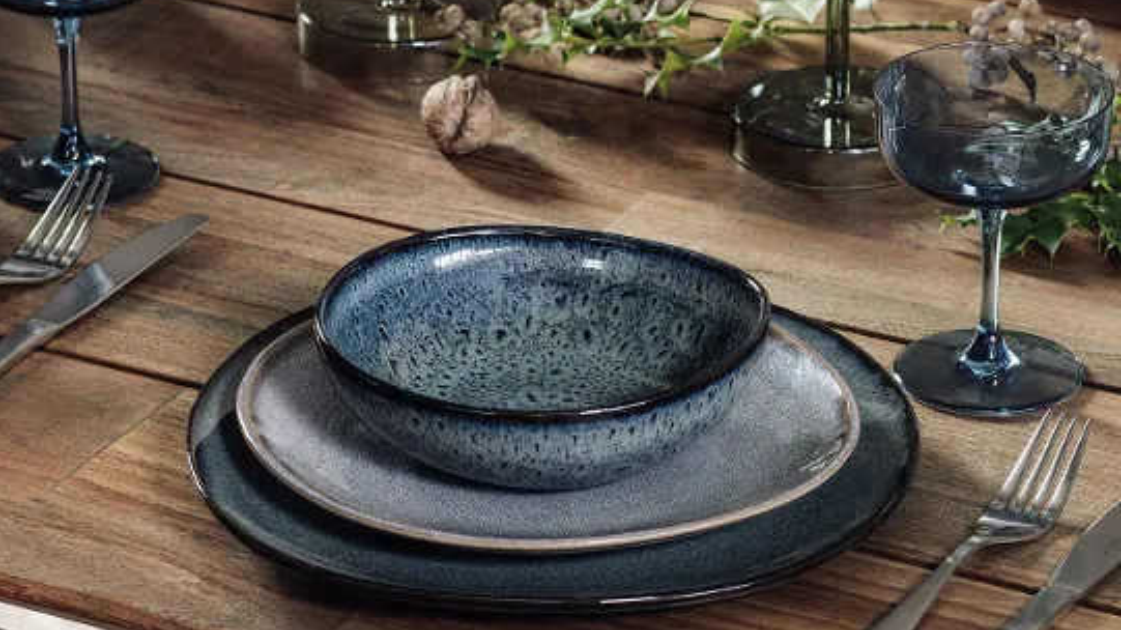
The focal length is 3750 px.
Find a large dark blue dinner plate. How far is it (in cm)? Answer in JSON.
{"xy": [568, 570], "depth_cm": 139.4}
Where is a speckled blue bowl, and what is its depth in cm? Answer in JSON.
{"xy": [539, 351], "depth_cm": 151.2}
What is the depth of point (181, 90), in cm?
180.2
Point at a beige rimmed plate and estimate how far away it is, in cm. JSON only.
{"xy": [616, 512], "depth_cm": 141.8}
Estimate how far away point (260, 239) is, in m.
1.645
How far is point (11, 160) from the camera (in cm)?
171.7
